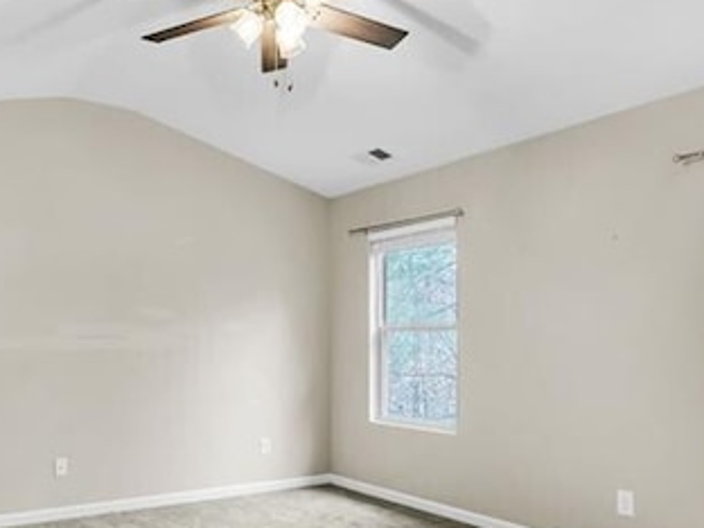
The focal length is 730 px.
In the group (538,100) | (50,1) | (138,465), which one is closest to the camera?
(50,1)

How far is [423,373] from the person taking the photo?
17.4 feet

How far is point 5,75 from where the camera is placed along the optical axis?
13.9ft

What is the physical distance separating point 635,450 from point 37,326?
3.66 m

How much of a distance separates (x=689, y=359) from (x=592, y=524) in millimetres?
1047

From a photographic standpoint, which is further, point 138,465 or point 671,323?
point 138,465

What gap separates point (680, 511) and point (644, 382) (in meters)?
0.64

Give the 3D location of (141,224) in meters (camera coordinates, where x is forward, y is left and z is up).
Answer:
(5.17, 1.51, 0.27)

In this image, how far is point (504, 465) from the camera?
4494 millimetres

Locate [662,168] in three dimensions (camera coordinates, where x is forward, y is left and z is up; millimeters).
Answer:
(3843, -1520, 456)

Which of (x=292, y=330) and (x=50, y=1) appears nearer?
(x=50, y=1)

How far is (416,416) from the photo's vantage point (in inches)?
210

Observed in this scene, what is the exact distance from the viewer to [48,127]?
15.9ft

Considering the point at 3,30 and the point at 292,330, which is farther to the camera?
the point at 292,330

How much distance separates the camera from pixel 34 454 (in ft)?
15.0

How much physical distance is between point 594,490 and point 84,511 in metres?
3.21

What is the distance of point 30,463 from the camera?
14.9 ft

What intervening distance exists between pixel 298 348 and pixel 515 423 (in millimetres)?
2013

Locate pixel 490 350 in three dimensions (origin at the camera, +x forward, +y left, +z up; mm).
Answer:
(4662, -858, -558)

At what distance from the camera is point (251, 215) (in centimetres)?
570

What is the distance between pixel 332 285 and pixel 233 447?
5.10 ft

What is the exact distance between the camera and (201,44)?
3990mm

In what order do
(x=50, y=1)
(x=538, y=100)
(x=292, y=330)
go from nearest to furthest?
(x=50, y=1), (x=538, y=100), (x=292, y=330)
